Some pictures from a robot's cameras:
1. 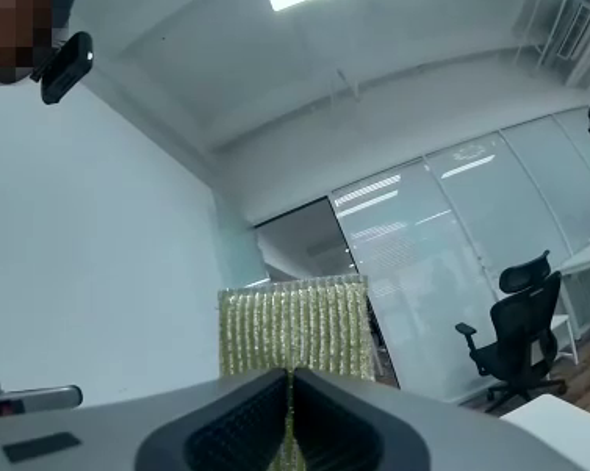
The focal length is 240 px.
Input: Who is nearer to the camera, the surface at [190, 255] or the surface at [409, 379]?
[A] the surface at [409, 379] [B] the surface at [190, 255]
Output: B
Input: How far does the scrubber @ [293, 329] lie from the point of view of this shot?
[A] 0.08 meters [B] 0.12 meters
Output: B
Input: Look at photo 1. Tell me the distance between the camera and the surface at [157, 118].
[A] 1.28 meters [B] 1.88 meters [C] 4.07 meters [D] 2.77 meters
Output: B
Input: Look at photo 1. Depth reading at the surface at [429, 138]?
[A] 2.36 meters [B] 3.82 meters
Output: A
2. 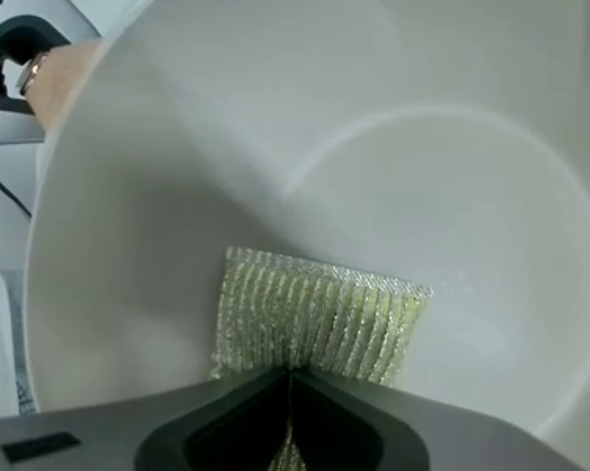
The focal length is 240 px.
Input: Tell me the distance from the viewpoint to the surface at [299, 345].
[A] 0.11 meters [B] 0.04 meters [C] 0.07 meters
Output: A
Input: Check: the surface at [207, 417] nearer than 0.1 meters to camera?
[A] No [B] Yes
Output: B
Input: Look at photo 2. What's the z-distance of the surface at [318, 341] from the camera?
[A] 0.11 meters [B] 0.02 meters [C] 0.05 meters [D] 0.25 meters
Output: A
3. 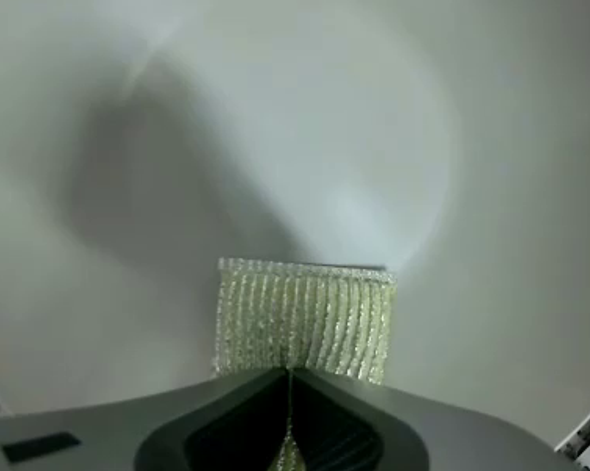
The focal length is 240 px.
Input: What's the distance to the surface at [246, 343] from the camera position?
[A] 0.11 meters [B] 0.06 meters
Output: A
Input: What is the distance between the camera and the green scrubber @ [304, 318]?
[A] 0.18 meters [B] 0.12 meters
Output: B
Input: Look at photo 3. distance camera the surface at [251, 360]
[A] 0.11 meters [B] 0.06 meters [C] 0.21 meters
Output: A
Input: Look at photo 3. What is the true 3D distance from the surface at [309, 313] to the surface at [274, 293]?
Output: 0.02 meters
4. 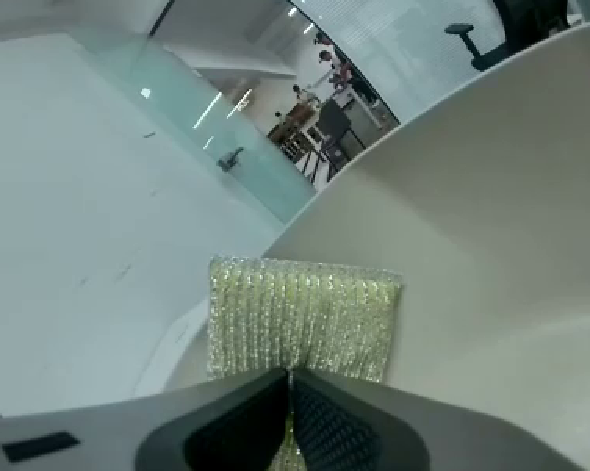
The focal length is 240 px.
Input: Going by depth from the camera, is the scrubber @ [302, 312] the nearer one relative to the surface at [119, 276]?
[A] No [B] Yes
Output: B
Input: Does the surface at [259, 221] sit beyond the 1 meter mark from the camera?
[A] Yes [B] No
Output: A
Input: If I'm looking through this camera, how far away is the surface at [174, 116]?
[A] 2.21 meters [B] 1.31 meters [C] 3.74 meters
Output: B
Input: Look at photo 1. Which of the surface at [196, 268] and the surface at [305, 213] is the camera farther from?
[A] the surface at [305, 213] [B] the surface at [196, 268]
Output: A
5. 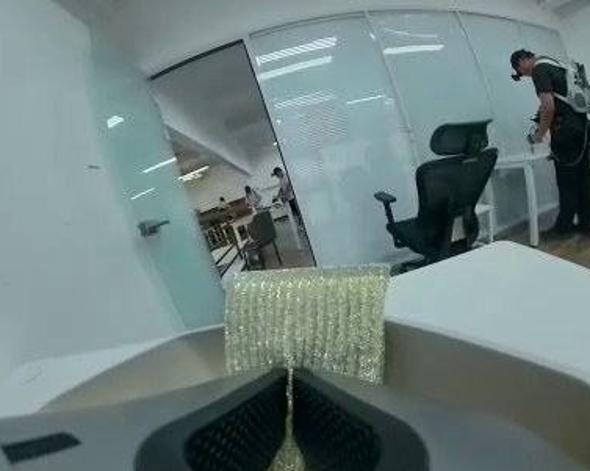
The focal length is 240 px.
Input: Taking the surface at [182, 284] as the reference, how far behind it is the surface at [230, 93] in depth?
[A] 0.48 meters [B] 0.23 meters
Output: A
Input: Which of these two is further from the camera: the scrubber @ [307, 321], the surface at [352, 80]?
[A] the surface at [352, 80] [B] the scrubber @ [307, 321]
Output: A
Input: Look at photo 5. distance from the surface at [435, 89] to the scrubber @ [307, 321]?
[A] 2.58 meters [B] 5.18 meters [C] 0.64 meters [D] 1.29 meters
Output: A
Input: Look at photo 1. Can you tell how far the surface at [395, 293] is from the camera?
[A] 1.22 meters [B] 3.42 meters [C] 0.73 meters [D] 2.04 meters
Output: D
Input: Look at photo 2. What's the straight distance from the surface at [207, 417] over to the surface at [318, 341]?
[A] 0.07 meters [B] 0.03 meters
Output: A
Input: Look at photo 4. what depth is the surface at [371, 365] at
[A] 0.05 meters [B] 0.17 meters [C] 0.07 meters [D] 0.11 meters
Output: D
